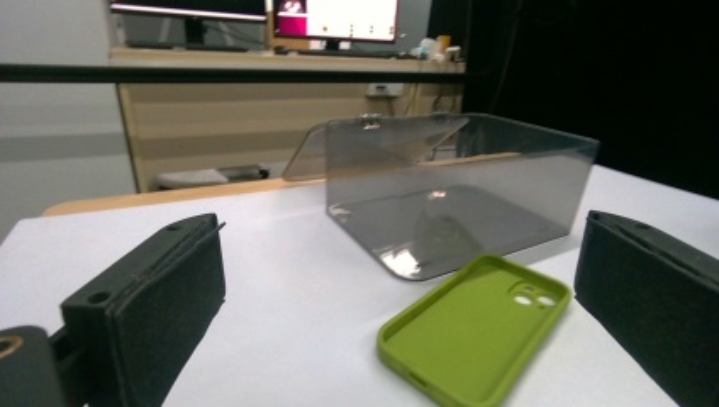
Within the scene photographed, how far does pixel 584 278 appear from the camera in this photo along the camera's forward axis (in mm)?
88

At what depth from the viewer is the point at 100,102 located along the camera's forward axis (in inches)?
44.35

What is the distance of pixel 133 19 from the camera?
149.6 centimetres

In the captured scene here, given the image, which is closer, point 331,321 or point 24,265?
point 331,321

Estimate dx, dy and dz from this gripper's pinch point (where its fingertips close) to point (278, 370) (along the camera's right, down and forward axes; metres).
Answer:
(-0.055, 0.087, 0.094)

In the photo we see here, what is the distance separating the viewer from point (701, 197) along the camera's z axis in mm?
508

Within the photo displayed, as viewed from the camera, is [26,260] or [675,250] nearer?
[675,250]

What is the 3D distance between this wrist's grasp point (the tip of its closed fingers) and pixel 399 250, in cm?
17.6

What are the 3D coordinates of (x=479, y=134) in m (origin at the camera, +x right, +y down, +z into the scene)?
(0.154, -0.089, 0.475)

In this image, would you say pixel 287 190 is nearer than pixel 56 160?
Yes

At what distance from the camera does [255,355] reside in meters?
0.217

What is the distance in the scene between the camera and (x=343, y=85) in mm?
1511

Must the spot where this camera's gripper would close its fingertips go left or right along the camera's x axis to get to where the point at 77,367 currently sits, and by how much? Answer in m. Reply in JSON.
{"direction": "left", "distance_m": 0.050}

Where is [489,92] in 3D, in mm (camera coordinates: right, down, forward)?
(532, -459, 1511)

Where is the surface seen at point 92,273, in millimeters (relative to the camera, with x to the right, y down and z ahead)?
(-206, 54, 282)

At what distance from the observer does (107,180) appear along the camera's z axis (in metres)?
1.212

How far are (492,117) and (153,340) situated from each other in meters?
0.462

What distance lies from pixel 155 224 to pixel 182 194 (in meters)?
0.094

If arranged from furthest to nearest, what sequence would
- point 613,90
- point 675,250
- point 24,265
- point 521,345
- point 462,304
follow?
point 613,90 > point 24,265 > point 462,304 > point 521,345 > point 675,250

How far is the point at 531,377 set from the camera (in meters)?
0.211

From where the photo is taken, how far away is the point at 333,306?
0.261 meters

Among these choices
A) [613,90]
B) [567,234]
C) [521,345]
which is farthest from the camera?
[613,90]

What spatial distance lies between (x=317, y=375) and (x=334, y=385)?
1.2cm

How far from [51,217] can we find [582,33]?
4.634ft

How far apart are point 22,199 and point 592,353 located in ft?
4.829

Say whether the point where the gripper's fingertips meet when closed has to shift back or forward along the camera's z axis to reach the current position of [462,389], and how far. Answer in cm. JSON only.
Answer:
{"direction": "forward", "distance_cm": 8.6}

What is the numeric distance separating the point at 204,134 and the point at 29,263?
3.697 feet
